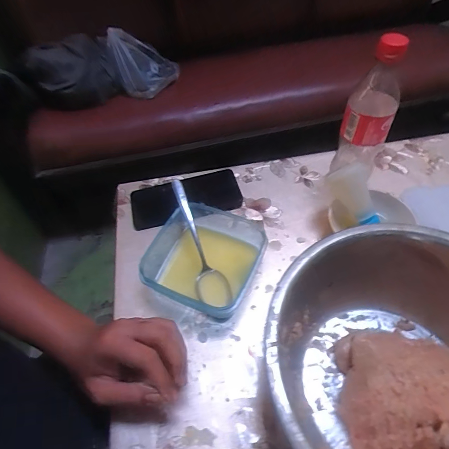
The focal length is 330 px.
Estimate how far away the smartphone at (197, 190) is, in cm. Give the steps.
Edge pixels: (131, 211), (239, 187)
Actual size across the view ≈ 17.1 cm
Size in pixels = √((239 - 131)² + (211 - 187)²) = 111 px
Distance = focal length · actual size / size in pixels = 330 · 17.1 / 111 = 50.8 cm
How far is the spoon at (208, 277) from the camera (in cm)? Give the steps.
Edge pixels: (172, 180), (230, 304)
Actual size across the view ≈ 17.7 cm
Size in pixels = √((230 - 172)² + (304 - 180)²) = 137 px
Distance = focal length · actual size / size in pixels = 330 · 17.7 / 137 = 42.6 cm
